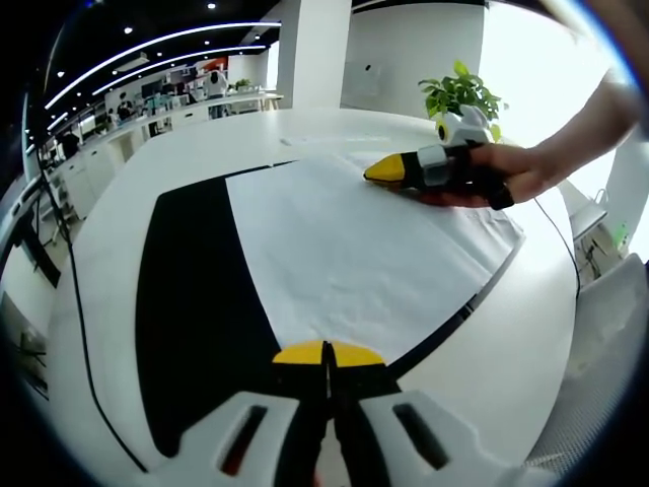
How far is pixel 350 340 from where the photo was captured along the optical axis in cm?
12.6

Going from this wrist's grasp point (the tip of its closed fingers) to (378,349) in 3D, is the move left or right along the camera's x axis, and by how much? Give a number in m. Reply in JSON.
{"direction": "right", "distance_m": 0.029}

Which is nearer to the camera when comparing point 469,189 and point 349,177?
point 469,189

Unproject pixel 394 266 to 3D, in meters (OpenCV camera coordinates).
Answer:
(0.056, 0.019, 0.171)

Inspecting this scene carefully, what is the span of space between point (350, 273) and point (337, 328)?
0.156ft

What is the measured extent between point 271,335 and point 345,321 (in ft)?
0.16

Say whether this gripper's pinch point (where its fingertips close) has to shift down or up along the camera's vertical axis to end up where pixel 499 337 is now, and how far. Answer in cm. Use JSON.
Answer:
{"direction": "down", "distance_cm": 2.2}

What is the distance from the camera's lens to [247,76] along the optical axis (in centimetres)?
447.1

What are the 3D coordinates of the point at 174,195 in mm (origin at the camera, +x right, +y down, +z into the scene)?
(-219, -69, 246)

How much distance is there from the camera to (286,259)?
0.17 metres

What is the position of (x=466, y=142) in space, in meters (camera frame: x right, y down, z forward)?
(0.176, -0.127, 0.206)

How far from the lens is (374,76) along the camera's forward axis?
7.966 feet

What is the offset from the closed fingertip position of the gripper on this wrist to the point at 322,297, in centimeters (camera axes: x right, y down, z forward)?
(-0.7, -2.0, 3.3)

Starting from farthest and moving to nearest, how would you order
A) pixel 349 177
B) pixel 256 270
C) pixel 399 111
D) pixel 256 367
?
pixel 399 111, pixel 349 177, pixel 256 270, pixel 256 367

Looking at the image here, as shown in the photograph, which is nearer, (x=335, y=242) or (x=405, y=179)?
(x=335, y=242)

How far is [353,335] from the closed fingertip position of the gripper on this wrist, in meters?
0.02

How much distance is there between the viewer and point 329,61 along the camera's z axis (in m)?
2.06

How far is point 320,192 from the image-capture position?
10.02 inches

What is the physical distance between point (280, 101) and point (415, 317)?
10.531 feet

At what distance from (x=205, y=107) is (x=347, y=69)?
2489 millimetres

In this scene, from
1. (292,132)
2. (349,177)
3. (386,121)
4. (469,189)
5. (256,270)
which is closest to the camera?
(256,270)

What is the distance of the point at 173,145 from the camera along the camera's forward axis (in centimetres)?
44.9

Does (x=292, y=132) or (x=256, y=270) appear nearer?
(x=256, y=270)

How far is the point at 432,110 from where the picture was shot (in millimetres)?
708

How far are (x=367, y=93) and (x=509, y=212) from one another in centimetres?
331.6

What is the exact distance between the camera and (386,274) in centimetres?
16.5

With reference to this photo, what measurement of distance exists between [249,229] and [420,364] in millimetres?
185
